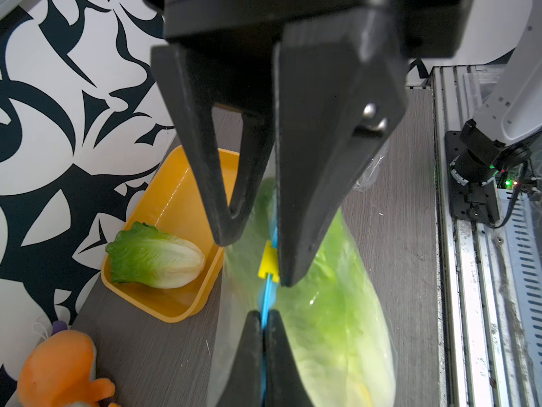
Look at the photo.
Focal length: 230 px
the spot at (111, 225) depth from viewpoint ... 56.2 centimeters
the spot at (35, 174) depth from viewpoint ... 40.7 centimeters
the spot at (297, 201) depth from viewpoint ... 6.9 centimeters
the spot at (76, 232) depth from viewpoint ... 48.9 centimeters
the spot at (159, 123) depth from viewpoint ... 67.2 centimeters
the spot at (255, 129) depth from viewpoint ... 11.7 centimeters
measured distance the spot at (484, 241) to the spot at (159, 123) ... 81.7 centimeters
